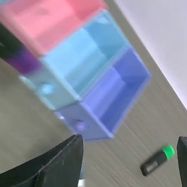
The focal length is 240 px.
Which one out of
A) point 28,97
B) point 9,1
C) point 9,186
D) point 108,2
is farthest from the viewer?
point 108,2

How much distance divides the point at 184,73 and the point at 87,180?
36.0 centimetres

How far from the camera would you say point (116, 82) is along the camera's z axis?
0.495 metres

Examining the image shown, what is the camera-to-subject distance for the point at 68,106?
366mm

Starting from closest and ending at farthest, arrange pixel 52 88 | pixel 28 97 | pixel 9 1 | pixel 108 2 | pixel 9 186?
pixel 9 186 < pixel 9 1 < pixel 52 88 < pixel 28 97 < pixel 108 2

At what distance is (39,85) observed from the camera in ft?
1.226

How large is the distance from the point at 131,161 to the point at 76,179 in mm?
361

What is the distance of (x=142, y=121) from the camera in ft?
1.693

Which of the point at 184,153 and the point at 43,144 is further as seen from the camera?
the point at 43,144

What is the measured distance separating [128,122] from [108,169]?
109mm

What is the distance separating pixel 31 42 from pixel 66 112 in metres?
0.115

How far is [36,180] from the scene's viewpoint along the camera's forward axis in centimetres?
8.2

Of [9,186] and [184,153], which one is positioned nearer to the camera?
[9,186]

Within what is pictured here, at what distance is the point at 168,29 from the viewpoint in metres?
0.539

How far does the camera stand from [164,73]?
0.613m

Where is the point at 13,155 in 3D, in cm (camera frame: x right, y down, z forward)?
(-11.0, 8.6, 35.0)

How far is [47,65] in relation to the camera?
13.04 inches

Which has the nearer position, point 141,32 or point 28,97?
point 28,97

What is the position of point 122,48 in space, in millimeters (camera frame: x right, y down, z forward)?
(52, -79, 429)

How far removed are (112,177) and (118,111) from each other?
0.125 meters

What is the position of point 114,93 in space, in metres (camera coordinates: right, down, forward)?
(0.042, 0.000, 0.484)

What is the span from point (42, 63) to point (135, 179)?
289 mm

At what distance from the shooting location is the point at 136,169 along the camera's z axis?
47.3 centimetres
